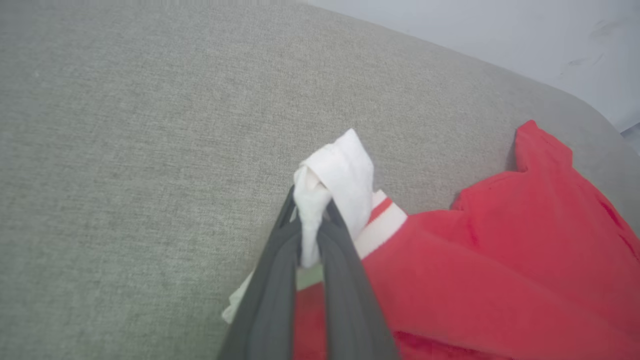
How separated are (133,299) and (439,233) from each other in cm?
18.9

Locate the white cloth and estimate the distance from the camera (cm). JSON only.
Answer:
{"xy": [335, 175], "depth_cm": 8.9}

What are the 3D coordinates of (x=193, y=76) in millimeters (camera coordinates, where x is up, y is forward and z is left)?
(77, 195, 100)

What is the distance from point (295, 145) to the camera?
185 millimetres

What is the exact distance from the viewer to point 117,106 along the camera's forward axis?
0.164 metres

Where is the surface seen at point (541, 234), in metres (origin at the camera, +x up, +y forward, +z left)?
(-0.053, 0.195, -0.188)

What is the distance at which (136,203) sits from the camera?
13.8 centimetres

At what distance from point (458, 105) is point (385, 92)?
97 mm

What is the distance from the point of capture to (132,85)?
0.578ft

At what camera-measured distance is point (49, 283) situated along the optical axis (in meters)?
0.111

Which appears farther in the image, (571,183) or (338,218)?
(571,183)

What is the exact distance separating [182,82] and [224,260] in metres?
0.141

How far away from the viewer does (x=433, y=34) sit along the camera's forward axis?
546 mm

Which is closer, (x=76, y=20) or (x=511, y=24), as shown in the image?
(x=76, y=20)

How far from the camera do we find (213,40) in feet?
0.743

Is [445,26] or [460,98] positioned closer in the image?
[460,98]

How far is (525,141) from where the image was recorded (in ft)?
0.860

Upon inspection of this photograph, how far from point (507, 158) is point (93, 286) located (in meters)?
0.348
